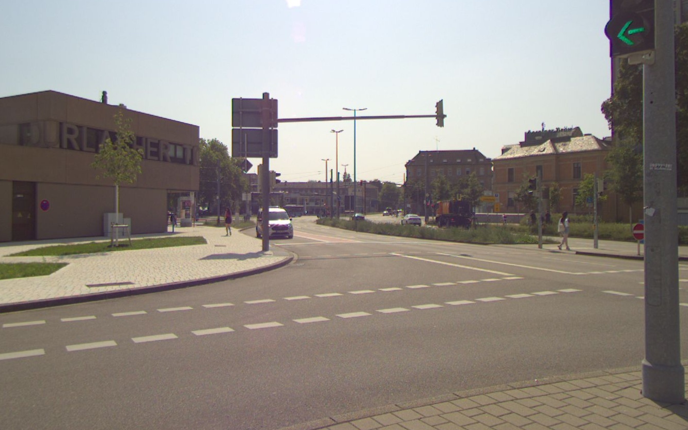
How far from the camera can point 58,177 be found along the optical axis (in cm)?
2542

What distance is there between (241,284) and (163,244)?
1135 cm

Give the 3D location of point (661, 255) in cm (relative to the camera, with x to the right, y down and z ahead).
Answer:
(1053, 129, 1837)

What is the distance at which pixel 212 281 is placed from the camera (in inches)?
408

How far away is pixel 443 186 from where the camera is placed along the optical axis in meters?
71.2

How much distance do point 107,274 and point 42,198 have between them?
1720 cm

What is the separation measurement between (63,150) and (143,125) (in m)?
6.48

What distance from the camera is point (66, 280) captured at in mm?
9989

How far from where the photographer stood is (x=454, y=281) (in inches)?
409

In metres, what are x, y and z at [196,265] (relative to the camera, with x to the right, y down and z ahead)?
(-3.81, 1.24, 12.80)

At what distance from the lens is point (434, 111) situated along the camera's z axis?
23075 millimetres

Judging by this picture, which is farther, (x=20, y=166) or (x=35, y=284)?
(x=20, y=166)

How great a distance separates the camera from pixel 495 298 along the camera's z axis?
8.50 meters

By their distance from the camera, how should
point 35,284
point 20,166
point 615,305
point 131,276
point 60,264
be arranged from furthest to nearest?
point 20,166 → point 60,264 → point 131,276 → point 35,284 → point 615,305

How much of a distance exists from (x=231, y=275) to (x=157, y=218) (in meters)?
23.6

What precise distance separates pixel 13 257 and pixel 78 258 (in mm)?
2529

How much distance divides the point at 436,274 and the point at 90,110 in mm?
24047

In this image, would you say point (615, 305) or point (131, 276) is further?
point (131, 276)

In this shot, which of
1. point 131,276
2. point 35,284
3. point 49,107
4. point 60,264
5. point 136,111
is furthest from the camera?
point 136,111

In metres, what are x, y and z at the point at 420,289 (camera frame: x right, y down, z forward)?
(1.33, 1.27, 9.29)

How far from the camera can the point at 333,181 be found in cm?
7696

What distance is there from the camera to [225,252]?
16444 millimetres
